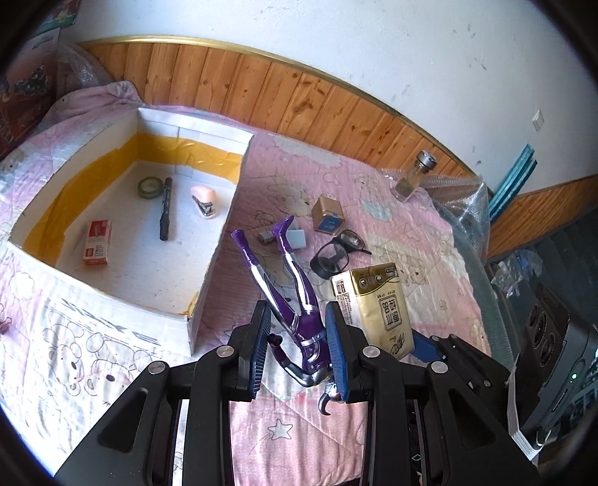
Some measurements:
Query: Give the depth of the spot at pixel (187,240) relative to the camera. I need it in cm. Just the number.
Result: 31.2
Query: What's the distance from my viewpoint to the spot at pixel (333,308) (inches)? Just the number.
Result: 4.4
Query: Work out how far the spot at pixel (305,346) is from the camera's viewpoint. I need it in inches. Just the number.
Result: 4.3
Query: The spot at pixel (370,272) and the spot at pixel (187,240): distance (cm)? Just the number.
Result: 26.7
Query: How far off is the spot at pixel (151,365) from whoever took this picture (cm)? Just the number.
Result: 6.5
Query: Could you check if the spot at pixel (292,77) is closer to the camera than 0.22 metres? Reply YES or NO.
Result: NO
